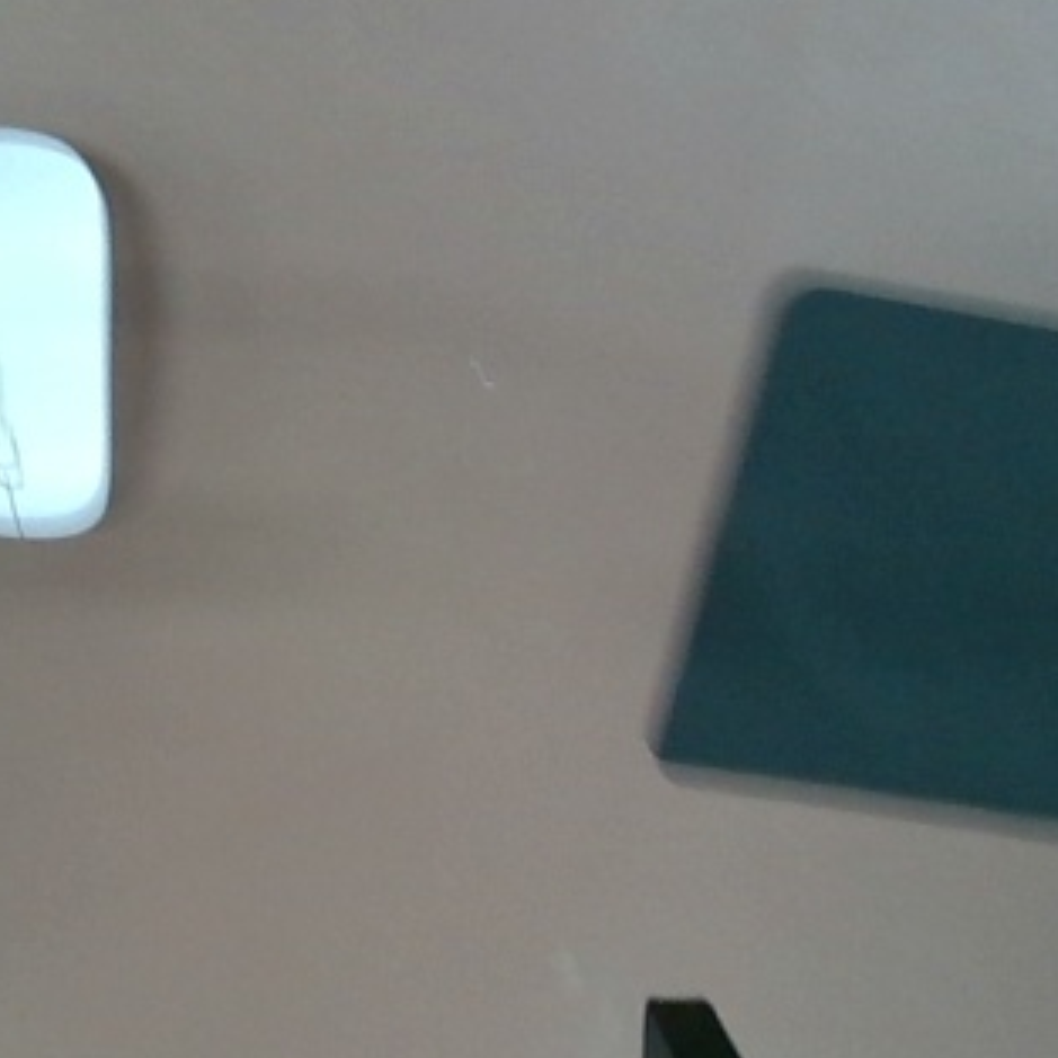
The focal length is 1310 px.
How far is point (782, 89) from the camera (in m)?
0.355
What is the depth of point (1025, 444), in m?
0.390
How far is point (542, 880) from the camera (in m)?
0.443
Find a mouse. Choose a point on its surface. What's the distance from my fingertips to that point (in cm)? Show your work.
Where the fingertips would meet: at (263, 1027), depth ≈ 16.4 cm
Mouse: at (1, 221), depth ≈ 35.8 cm
Ahead = object depth - fingertip depth = 35.8 - 16.4 = 19.4 cm
Right of the fingertips ≈ -8.4 cm
Down from the fingertips ≈ -14.7 cm
Straight-line distance = √(ahead² + right² + down²) = √(19.4² + (-8.4)² + (-14.7)²) = 25.7 cm
